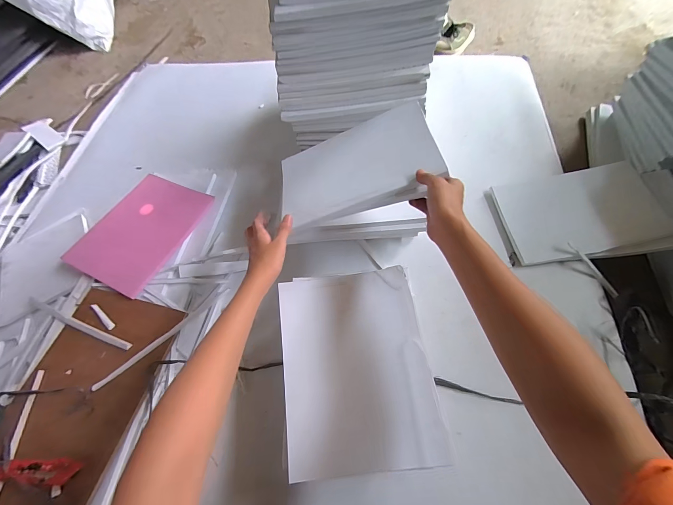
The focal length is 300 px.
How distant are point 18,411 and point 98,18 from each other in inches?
64.67

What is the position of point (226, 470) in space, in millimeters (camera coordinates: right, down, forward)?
(-178, 354, 489)

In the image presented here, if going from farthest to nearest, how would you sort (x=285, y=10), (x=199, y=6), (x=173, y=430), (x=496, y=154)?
(x=199, y=6) → (x=496, y=154) → (x=285, y=10) → (x=173, y=430)

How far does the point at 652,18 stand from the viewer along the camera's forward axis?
3.650 feet

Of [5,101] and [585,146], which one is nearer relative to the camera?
[585,146]

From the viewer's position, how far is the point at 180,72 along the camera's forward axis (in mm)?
1096

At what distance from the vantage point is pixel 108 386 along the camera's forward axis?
20.36 inches

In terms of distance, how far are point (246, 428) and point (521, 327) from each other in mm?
473

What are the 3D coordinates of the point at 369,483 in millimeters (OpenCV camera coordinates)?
(51, 362, 472)

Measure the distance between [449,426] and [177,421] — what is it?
16.79 inches

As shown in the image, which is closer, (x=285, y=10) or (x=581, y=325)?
(x=285, y=10)

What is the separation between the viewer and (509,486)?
434mm

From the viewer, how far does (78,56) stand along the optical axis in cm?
133.8

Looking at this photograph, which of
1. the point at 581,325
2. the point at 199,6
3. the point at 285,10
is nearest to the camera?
the point at 285,10

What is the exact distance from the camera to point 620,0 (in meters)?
1.197

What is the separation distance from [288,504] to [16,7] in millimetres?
2075

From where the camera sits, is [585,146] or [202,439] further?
[585,146]

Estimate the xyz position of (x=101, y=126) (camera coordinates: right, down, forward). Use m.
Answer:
(-0.745, -0.402, 0.956)

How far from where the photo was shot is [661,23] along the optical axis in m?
1.091

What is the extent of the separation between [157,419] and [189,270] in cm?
44.3

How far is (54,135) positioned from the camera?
1.062 meters

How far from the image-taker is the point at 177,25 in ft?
4.557

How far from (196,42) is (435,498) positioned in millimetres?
1725
